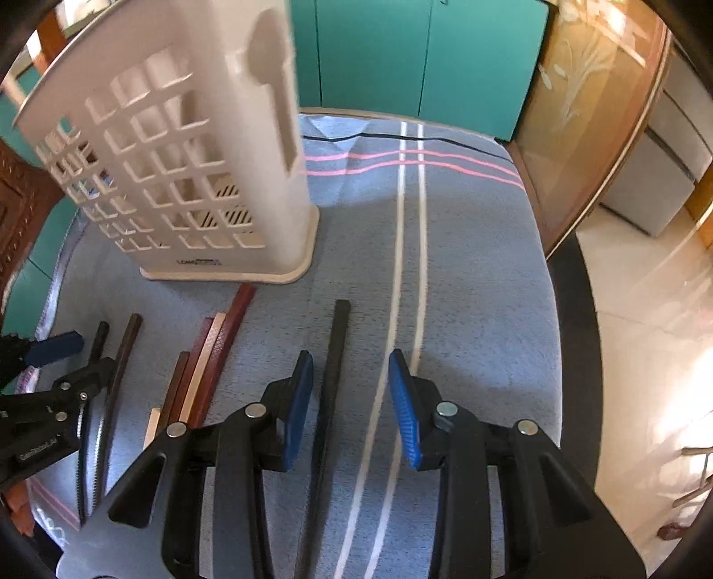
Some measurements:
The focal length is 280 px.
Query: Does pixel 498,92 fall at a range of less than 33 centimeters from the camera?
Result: no
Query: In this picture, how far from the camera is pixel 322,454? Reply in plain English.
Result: It's 11.1 centimeters away.
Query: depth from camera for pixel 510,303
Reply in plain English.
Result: Pixel 510,303 sits about 14.4 centimeters away.
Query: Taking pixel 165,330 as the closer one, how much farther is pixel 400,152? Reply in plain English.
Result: Pixel 400,152 is 5.6 centimeters farther back.
